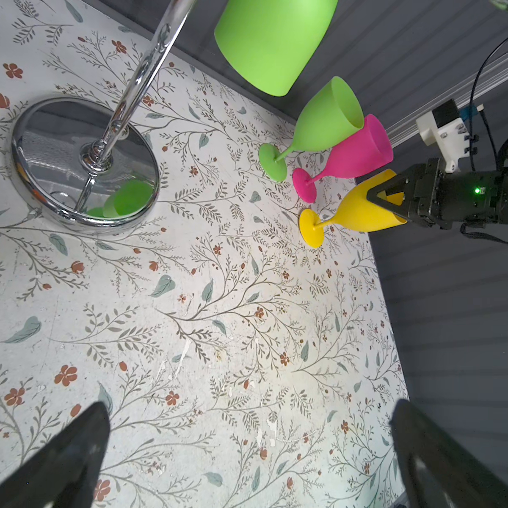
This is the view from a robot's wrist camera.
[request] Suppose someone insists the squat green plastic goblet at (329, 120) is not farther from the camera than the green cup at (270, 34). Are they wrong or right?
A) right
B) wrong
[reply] B)
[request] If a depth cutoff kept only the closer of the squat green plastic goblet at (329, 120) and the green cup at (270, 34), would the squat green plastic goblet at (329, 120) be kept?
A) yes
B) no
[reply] B)
